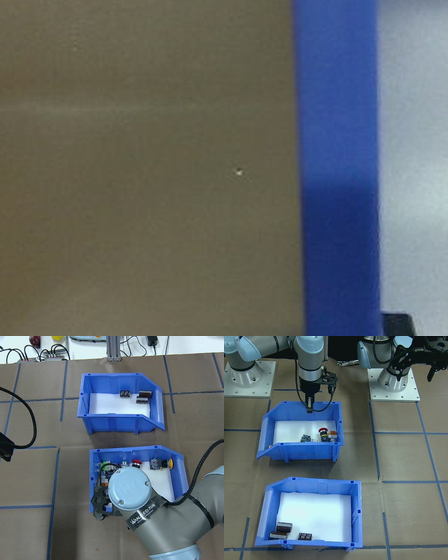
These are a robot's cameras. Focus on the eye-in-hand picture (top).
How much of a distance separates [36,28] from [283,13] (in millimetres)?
83

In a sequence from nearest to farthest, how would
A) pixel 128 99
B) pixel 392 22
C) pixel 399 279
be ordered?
pixel 392 22
pixel 399 279
pixel 128 99

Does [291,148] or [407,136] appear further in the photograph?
[291,148]

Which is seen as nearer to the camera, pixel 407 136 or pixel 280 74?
pixel 407 136

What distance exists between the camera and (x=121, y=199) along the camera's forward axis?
25.0 centimetres

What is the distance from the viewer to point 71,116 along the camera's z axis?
0.800 ft

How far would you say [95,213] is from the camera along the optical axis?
252 mm

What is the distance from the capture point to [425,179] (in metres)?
0.204

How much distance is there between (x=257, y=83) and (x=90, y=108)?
5.8 cm

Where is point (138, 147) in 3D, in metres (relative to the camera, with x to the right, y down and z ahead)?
(-0.029, -0.007, 0.244)

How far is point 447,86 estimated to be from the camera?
19.5 cm

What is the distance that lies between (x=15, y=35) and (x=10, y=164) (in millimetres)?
45

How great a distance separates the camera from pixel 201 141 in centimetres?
24.0

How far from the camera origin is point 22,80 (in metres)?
0.242

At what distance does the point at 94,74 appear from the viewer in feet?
0.785

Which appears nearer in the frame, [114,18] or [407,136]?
[407,136]

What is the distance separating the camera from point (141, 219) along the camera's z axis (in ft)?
0.823

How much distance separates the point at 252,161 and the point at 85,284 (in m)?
0.076

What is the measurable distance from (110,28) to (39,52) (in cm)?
2.6

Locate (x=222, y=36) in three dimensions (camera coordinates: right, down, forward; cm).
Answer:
(-0.1, -4.4, 23.0)

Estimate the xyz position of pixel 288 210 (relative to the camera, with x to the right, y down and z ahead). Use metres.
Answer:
(0.023, 0.015, 0.242)

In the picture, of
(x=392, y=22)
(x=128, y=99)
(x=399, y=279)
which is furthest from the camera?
(x=128, y=99)

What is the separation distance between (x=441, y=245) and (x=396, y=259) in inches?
0.58
